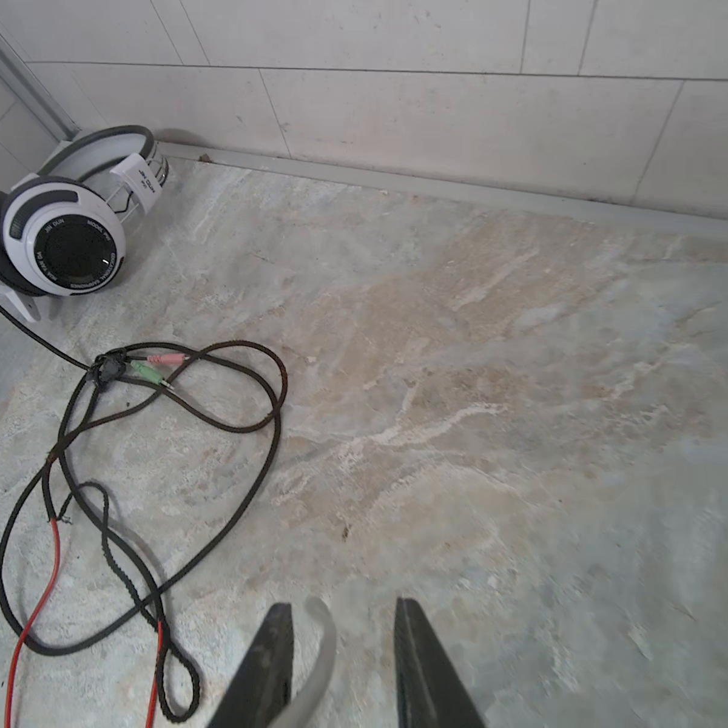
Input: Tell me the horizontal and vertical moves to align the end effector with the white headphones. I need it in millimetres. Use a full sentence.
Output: In the plane normal to the approach direction, the tool must move to align with the white headphones by 255 millimeters left and 41 millimeters up.
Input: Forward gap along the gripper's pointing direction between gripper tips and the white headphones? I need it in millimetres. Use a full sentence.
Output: Along where the gripper points, the separation between its tips and the white headphones is 314 millimeters.
